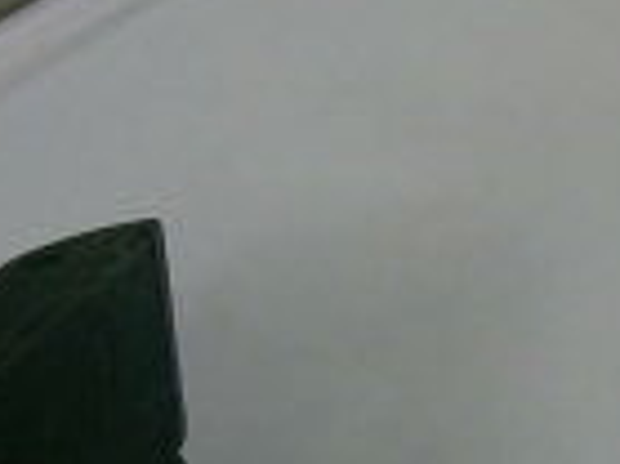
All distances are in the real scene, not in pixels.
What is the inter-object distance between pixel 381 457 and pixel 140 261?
0.201ft

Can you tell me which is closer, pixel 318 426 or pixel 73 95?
pixel 318 426

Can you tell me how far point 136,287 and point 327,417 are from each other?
2.36 inches

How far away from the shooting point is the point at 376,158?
0.531 feet

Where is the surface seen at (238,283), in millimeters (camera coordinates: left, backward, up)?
(10, -150, -7)

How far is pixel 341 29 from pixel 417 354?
0.066 meters

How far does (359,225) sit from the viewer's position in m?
0.155

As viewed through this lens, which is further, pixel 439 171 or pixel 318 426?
pixel 439 171

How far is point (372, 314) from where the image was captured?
0.146 meters

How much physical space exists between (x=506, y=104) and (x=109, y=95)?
0.065 metres

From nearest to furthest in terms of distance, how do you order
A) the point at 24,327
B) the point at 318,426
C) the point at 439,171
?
the point at 24,327
the point at 318,426
the point at 439,171

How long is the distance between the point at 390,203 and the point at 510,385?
0.119 feet

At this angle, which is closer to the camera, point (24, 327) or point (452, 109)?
point (24, 327)

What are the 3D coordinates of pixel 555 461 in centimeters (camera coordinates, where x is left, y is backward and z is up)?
(-3.4, -13.2, -3.2)

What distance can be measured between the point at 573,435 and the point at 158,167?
0.250ft

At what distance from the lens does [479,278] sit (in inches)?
5.85

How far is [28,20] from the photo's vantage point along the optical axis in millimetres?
179

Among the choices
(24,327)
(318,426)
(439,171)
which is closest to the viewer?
(24,327)

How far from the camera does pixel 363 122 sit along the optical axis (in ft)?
0.545

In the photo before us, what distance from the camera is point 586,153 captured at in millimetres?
162

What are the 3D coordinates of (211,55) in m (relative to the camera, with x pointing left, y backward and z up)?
(0.016, -0.175, 0.030)

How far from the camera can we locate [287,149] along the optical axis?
0.164m

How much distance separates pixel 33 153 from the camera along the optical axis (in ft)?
0.537
